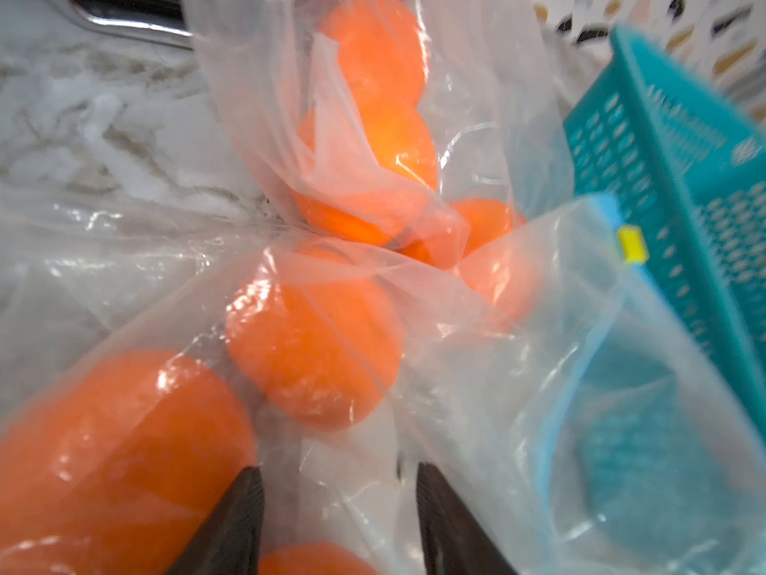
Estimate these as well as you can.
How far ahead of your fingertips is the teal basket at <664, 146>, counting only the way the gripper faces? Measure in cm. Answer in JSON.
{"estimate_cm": 13.8}
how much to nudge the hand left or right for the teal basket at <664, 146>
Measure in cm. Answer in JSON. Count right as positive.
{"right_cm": 18.4}
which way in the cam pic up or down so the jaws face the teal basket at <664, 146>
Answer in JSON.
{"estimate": "up"}
